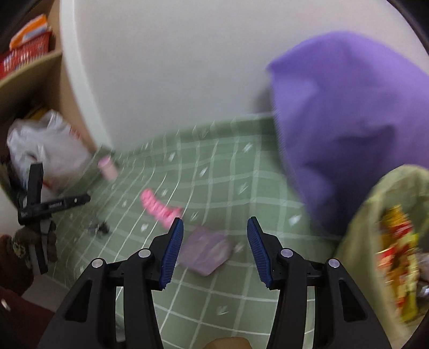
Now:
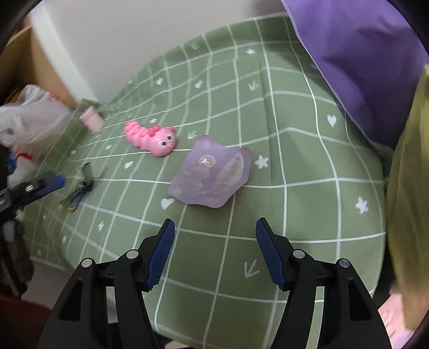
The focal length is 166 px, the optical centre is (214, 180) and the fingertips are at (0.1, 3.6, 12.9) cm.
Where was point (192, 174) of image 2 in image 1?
[192, 248]
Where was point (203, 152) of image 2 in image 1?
[200, 234]
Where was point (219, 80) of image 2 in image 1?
[219, 174]
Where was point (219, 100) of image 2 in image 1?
[217, 192]
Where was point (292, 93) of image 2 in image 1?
[269, 200]
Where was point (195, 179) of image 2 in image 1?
[194, 252]
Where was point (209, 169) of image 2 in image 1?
[203, 246]
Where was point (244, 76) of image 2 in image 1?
[239, 176]
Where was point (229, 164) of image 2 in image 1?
[218, 245]
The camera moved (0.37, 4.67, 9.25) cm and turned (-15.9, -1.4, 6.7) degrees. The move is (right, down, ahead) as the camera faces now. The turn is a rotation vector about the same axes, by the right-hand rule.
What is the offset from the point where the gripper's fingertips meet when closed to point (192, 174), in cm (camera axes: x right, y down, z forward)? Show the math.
Same point in image 1: (192, 248)
Lens distortion: too large to triangulate
Depth ≈ 17.8 cm
Right of the camera = (x - centre x) × depth / focal length = (192 - 214) × 17.8 / 166 = -2.4 cm
Down from the camera = (y - centre y) × depth / focal length = (174 - 180) × 17.8 / 166 = -0.6 cm
From the fingertips = (right, down, depth) - fingertips = (-2.4, -0.6, 17.8) - (0.1, 3.6, 12.9) = (-2.5, -4.2, 4.9) cm
If I closed now, would that point be between the fingertips? no
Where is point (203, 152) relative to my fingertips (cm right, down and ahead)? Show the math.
Same point in image 1: (200, 234)
Lens distortion: too large to triangulate
Depth ≈ 18.4 cm
Right of the camera = (x - centre x) × depth / focal length = (203 - 214) × 18.4 / 166 = -1.2 cm
Down from the camera = (y - centre y) × depth / focal length = (152 - 180) × 18.4 / 166 = -3.1 cm
From the fingertips = (right, down, depth) - fingertips = (-1.2, -3.1, 18.4) - (0.1, 3.6, 12.9) = (-1.3, -6.7, 5.5) cm
If I closed now, would that point be between the fingertips? no
